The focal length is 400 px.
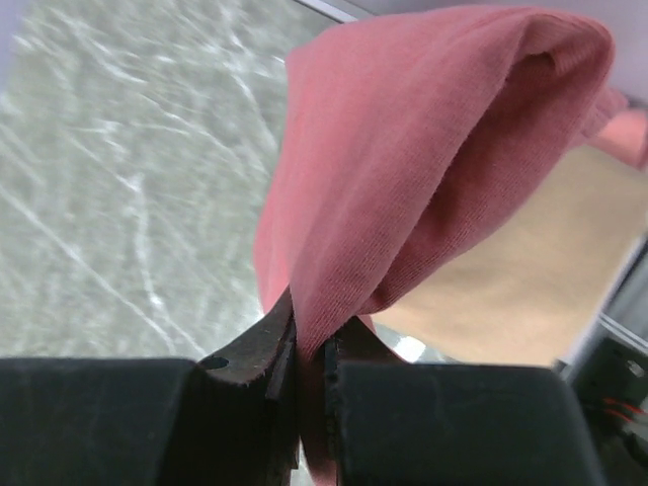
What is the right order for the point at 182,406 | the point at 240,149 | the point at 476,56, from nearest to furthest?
the point at 182,406
the point at 476,56
the point at 240,149

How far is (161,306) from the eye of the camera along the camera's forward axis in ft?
1.560

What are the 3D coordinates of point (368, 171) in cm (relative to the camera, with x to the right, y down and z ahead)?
(0.8, -1.6, 9.4)

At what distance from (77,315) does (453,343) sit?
0.449m

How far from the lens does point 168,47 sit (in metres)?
0.426

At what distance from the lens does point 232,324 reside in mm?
467

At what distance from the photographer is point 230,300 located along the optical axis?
463 mm

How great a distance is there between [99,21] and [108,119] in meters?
0.104

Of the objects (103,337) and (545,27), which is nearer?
(545,27)

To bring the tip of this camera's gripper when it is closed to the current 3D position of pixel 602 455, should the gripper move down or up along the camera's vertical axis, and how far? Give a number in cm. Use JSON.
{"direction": "down", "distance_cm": 15.8}

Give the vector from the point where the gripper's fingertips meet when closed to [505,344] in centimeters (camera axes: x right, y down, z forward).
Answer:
(14.8, 6.7, 17.7)

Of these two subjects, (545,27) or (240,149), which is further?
(240,149)

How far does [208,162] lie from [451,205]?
376 millimetres

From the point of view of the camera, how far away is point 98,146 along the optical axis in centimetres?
45.4

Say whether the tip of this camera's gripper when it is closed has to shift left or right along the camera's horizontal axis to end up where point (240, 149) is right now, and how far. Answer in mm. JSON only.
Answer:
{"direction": "left", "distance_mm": 95}

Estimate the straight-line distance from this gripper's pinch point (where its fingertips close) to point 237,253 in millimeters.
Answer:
320

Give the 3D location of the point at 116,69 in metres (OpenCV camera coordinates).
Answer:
(-0.239, -0.191, 0.438)

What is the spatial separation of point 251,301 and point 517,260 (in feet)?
0.940

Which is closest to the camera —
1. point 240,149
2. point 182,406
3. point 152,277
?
point 182,406

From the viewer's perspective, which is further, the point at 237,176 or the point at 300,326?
the point at 237,176

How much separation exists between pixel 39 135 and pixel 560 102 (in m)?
0.546

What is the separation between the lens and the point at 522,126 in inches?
4.22

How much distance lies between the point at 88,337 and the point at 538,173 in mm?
549

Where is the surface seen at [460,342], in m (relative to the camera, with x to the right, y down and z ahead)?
(0.107, 0.085, 0.332)

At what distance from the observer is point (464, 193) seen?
113 mm

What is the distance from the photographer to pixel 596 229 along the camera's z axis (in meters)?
0.301

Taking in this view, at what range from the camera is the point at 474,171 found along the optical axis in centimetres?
11.2
